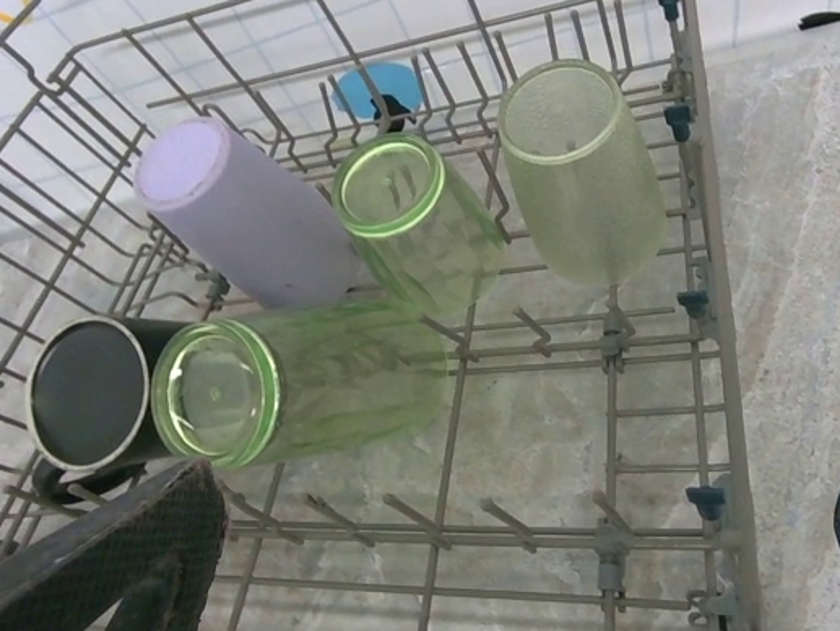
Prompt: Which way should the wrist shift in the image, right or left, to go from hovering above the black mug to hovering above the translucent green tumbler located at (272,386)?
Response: right

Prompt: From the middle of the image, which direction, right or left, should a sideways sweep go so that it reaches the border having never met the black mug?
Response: right

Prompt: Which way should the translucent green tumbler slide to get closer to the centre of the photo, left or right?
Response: right

